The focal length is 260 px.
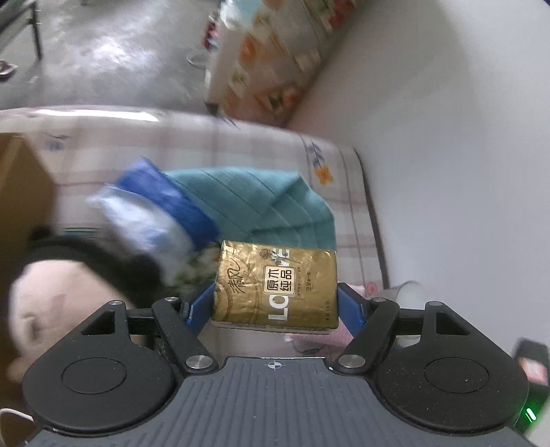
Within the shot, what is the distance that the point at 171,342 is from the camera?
6.5 centimetres

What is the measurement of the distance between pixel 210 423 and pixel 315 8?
54.4 cm

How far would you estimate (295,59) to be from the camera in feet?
1.546

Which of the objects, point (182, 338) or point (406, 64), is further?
point (406, 64)

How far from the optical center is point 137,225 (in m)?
0.214

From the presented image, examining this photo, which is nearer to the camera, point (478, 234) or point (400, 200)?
point (478, 234)

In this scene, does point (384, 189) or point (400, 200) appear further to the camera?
point (384, 189)

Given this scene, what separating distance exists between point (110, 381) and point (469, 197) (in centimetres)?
35.8

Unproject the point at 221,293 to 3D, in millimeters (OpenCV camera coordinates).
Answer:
(-25, 30, 113)

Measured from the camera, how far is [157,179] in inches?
9.57

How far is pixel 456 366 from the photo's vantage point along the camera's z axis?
4.8cm

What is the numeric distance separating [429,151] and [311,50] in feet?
1.095

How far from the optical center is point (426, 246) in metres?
0.319

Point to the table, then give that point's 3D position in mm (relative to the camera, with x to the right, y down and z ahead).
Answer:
(241, 144), at (-49, -115, 350)

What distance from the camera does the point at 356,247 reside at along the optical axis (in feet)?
1.221

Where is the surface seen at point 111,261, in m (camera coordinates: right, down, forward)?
(-0.131, 0.027, 0.174)

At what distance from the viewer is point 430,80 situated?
0.287 m

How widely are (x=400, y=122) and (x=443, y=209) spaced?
16.1cm
